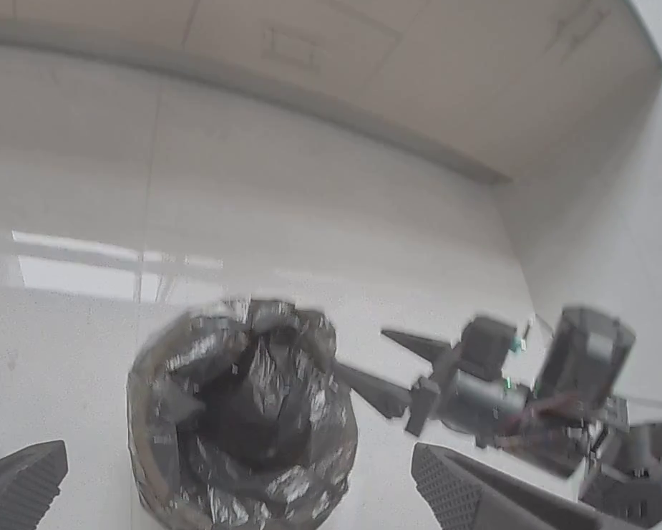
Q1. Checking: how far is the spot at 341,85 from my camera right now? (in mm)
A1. 889

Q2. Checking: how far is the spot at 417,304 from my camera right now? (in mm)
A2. 915

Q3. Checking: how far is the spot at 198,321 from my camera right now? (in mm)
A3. 333

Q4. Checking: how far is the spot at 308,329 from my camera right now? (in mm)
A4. 390

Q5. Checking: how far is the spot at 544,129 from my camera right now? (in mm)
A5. 1145

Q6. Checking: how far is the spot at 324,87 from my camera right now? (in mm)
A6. 884

